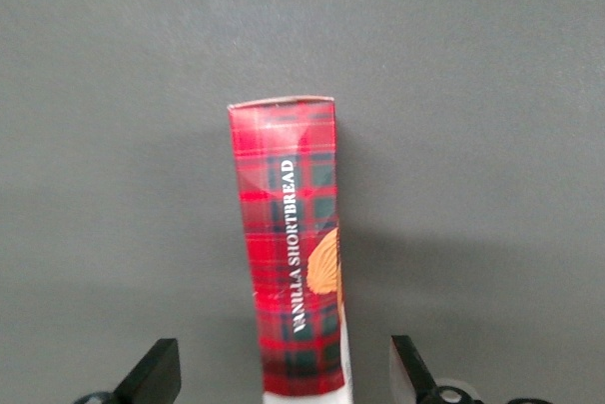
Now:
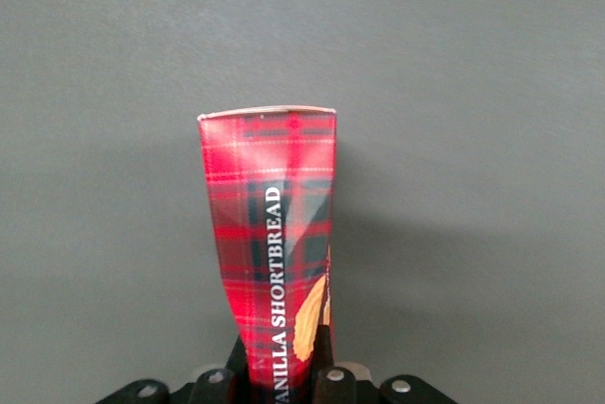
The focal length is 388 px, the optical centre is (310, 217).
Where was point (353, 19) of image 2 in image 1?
[362, 21]
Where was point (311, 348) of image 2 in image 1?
moved
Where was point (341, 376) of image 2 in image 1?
on the gripper
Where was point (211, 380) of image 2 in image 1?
on the gripper
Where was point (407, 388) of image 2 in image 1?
on the gripper
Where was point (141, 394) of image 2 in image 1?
on the gripper
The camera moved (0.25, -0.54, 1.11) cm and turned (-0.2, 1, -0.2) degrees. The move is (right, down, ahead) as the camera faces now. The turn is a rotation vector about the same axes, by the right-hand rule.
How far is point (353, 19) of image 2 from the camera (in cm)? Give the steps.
Same point in image 1: (362, 21)
Lens distortion: small
With the camera's turn undone = (362, 21) rotated by (0.2, -1, 0.2) degrees = (356, 20)
Shift in x = 356 - 353 = 3 px, too small to triangulate
Estimated depth ~ 21.4 cm
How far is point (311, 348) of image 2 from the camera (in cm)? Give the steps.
Same point in image 1: it moved, so can't triangulate
Estimated depth ~ 13.2 cm
